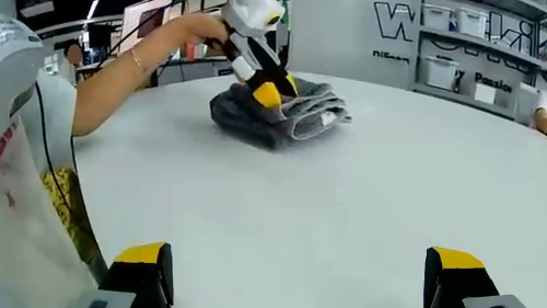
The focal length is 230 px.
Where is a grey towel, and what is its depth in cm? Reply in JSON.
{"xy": [305, 115], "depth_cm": 33.9}
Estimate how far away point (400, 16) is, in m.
2.155
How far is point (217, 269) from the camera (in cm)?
13.1
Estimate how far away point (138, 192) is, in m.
0.194
